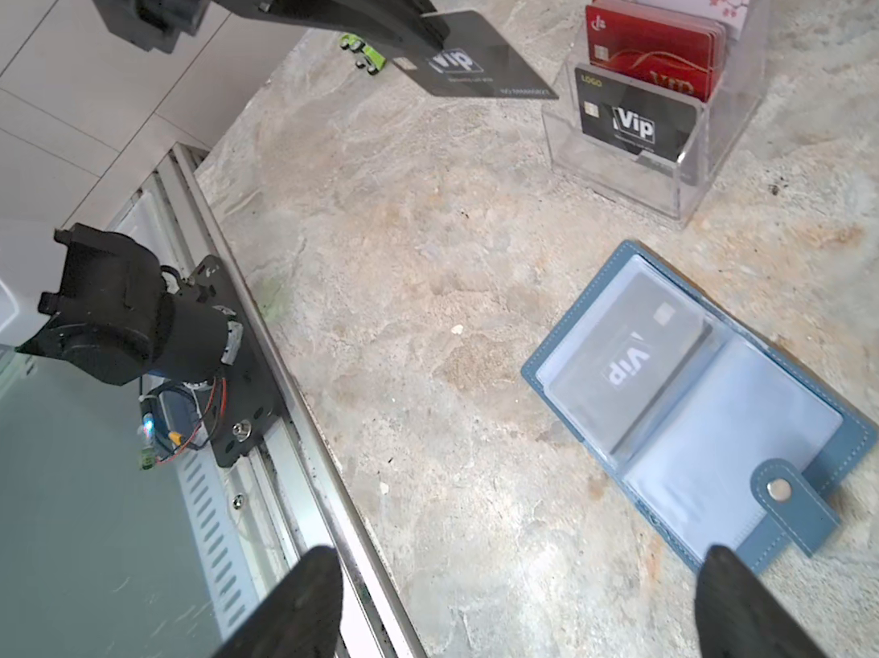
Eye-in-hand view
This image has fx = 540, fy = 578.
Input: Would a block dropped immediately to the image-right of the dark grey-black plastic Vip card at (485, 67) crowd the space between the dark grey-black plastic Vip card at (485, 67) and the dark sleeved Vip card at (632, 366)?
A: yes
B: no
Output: A
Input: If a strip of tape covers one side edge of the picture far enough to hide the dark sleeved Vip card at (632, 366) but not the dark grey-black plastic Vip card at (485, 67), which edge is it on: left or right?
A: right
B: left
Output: A
